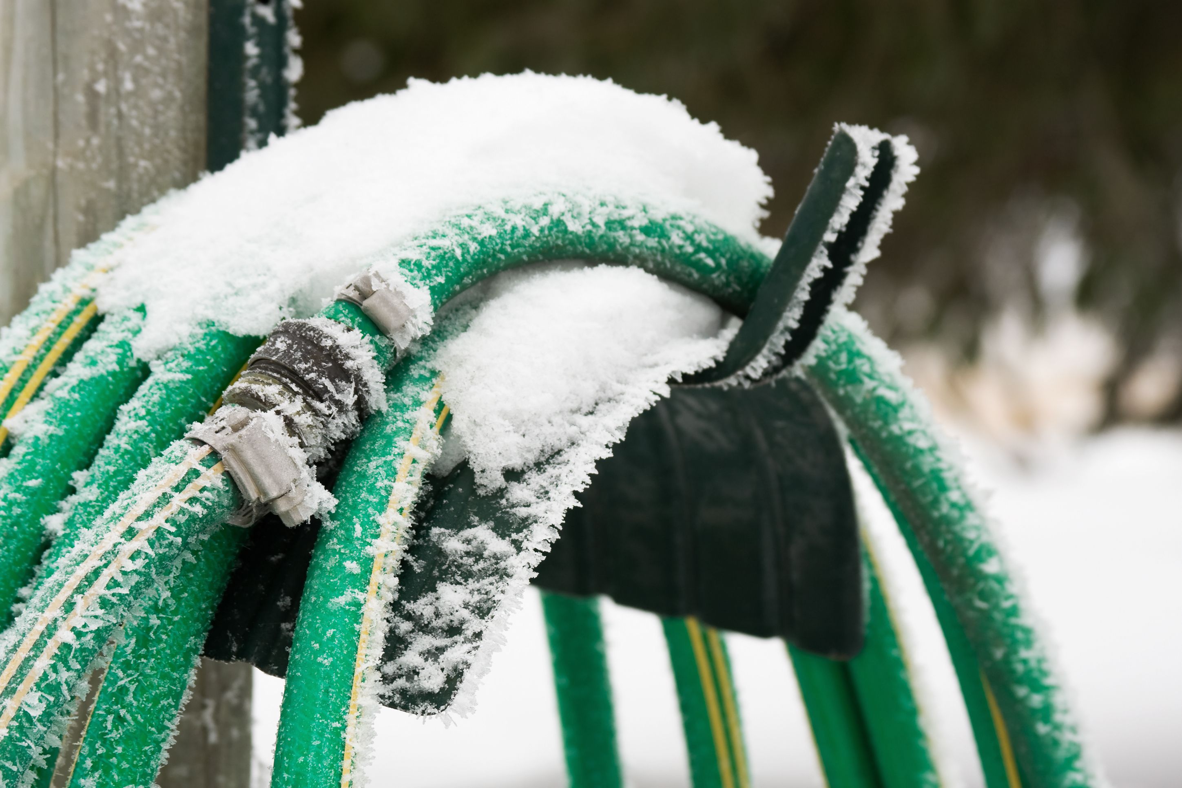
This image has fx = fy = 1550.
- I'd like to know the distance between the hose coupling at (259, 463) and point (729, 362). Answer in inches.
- roughly 6.1 inches
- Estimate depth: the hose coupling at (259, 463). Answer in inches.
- 15.9 inches or so.
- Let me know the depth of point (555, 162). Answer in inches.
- About 18.7 inches from the camera.
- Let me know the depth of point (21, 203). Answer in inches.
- Estimated at 21.1 inches.
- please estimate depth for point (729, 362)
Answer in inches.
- Approximately 19.1 inches.
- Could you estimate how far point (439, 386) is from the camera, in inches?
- It's 17.2 inches away.
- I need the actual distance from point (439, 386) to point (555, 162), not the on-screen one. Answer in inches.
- Somewhere around 3.3 inches.
